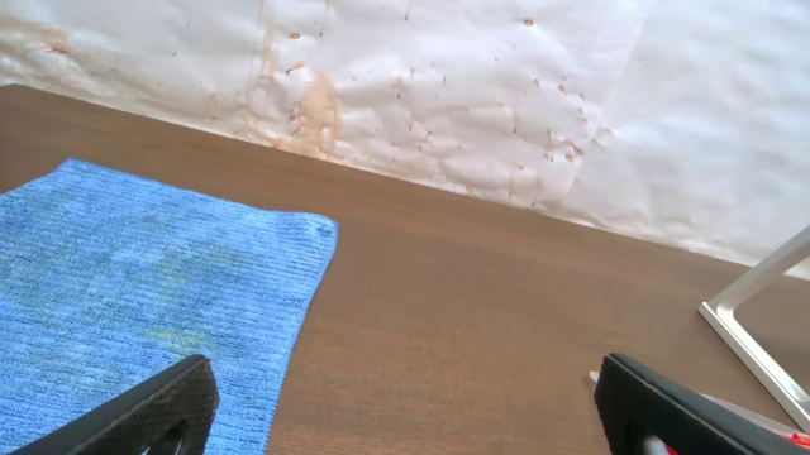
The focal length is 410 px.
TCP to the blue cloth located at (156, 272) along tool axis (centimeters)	19.8
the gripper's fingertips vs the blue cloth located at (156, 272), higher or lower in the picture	lower
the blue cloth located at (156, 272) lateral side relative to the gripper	left
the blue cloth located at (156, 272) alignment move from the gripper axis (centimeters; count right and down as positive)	[-20.9, 10.6]
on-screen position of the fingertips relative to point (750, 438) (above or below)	above
